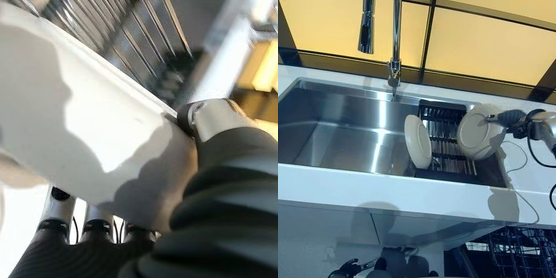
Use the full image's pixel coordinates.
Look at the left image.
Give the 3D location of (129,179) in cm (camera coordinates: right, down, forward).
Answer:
(-0.4, 1.5, 7.7)

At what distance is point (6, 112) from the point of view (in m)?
0.068

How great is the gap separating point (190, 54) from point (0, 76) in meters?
0.336

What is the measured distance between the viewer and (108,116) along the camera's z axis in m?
0.075

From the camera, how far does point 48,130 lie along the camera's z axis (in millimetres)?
69

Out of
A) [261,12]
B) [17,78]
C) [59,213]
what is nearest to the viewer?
[17,78]

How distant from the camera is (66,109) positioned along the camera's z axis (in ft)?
0.231

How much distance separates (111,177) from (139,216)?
2.0cm

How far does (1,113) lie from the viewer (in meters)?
0.068

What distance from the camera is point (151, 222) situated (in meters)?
0.083

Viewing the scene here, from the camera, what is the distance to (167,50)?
1.166 ft

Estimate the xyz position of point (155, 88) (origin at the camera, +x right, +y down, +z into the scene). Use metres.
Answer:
(0.027, -0.087, 0.353)

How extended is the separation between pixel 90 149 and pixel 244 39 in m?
0.415

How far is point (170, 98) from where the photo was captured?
0.335 m

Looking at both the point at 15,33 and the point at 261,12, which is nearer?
the point at 15,33

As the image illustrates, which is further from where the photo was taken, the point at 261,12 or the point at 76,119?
the point at 261,12

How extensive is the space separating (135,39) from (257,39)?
8.71 inches
